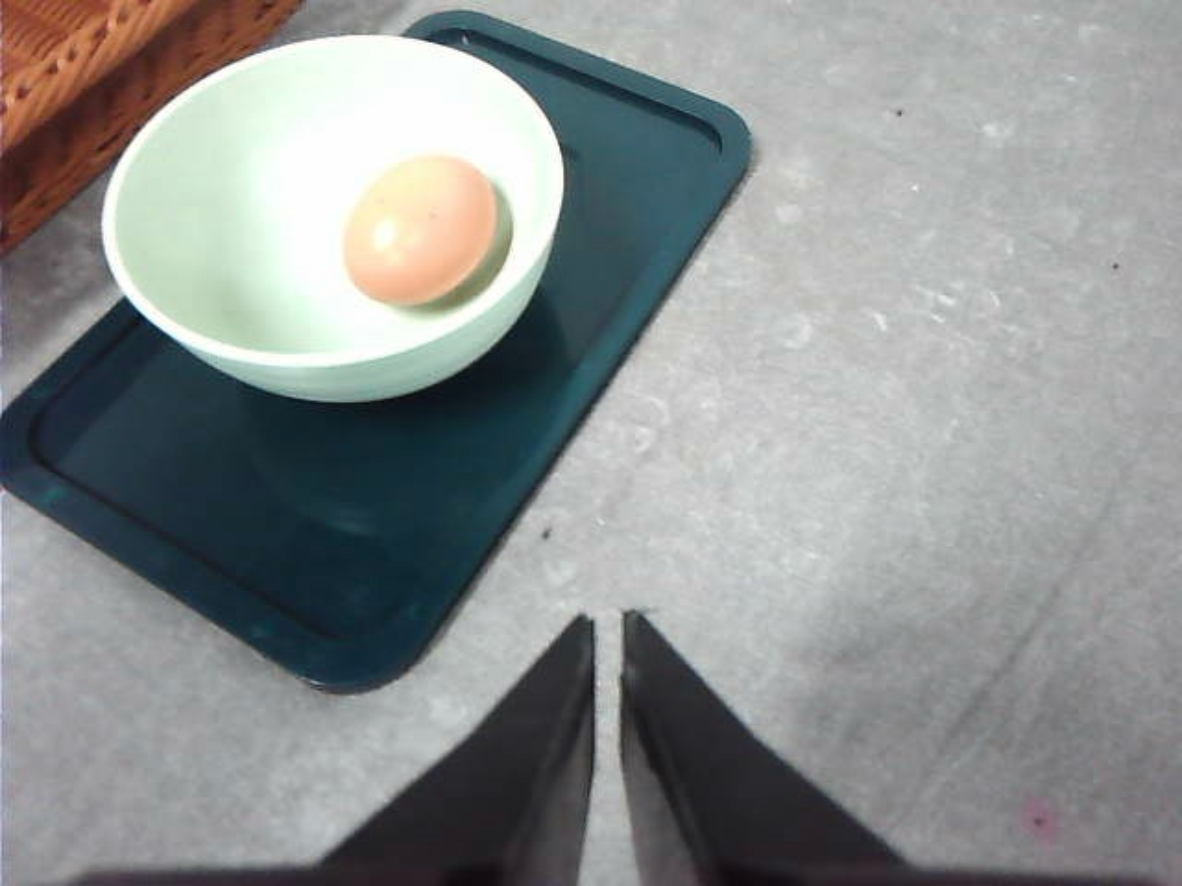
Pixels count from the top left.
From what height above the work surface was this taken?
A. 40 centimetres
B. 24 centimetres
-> B. 24 centimetres
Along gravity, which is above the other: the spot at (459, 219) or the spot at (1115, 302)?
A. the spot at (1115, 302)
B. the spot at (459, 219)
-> B. the spot at (459, 219)
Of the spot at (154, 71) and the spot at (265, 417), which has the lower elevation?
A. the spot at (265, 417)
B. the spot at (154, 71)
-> A. the spot at (265, 417)
